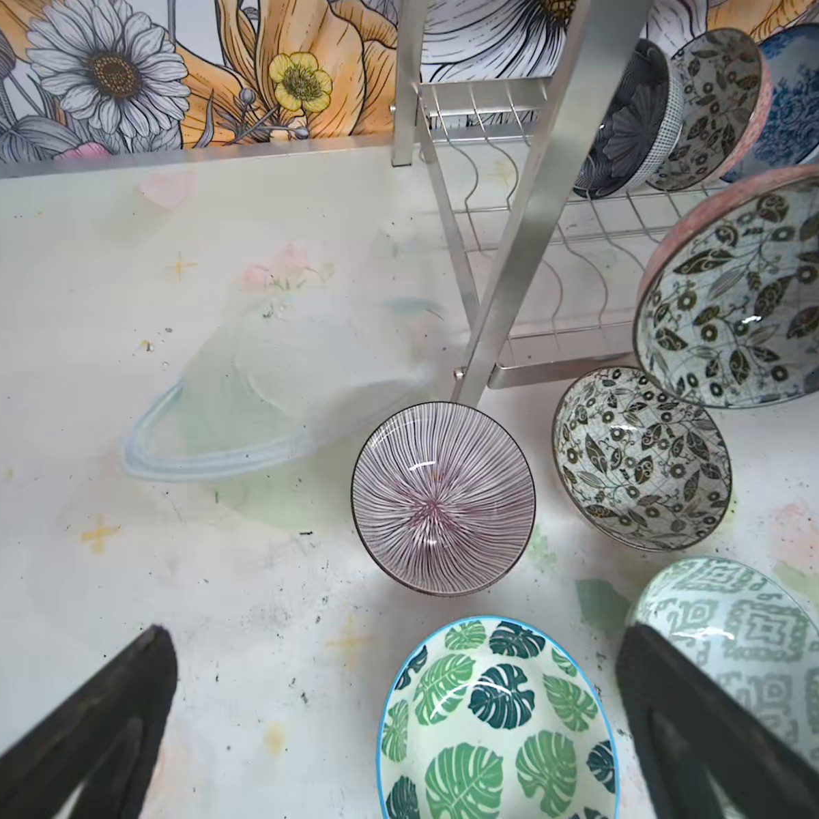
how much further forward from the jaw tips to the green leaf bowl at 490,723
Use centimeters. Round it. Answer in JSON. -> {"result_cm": 10}
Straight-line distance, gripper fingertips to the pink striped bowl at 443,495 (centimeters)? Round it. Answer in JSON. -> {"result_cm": 24}
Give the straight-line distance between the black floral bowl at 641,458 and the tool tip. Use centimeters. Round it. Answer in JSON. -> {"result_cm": 31}
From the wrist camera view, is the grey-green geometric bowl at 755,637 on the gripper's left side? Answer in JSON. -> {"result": false}
